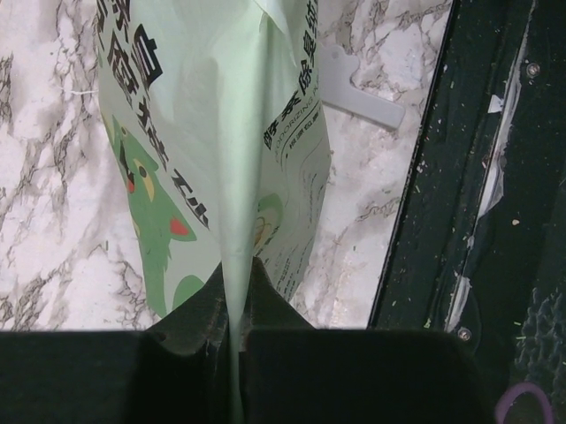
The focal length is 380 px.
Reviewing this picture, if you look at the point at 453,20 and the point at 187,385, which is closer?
the point at 187,385

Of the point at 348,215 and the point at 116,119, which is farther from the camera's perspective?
the point at 348,215

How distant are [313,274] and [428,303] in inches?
4.12

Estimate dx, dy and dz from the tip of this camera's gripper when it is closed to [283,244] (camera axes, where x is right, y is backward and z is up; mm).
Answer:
(16, -36, 5)

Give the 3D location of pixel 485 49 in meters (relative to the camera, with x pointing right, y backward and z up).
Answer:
(0.180, -0.351, 0.145)

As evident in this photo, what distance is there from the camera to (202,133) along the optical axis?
11.3 centimetres

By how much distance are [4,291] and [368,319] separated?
330mm

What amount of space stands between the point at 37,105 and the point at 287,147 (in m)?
0.302

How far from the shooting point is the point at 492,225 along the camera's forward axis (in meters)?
0.344

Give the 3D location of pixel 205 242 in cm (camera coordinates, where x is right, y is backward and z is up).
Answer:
(-3.1, -15.0, -1.2)

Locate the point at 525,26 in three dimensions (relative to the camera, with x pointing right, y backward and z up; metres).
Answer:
(0.215, -0.350, 0.164)

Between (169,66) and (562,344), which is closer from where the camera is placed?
(169,66)

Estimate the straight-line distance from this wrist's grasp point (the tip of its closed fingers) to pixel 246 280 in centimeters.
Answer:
3.9

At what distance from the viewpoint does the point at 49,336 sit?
3.3cm

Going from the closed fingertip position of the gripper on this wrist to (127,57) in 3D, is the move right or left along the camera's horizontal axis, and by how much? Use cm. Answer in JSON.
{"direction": "left", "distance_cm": 4.2}

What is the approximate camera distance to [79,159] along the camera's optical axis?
33.6 centimetres

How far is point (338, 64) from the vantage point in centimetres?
33.0

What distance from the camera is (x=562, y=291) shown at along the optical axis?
0.345 metres

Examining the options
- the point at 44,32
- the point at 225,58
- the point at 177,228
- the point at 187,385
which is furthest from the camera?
the point at 44,32

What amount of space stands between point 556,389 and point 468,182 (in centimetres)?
19.7

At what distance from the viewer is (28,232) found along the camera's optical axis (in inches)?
13.11

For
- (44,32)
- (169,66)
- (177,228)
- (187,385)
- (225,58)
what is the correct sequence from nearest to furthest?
(187,385), (225,58), (169,66), (177,228), (44,32)

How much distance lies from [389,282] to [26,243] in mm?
329

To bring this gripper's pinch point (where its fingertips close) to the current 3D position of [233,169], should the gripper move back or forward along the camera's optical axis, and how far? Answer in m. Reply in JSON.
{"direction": "back", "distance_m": 0.054}

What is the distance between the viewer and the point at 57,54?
1.108ft

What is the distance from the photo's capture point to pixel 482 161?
34.8 cm

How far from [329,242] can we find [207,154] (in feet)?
0.785
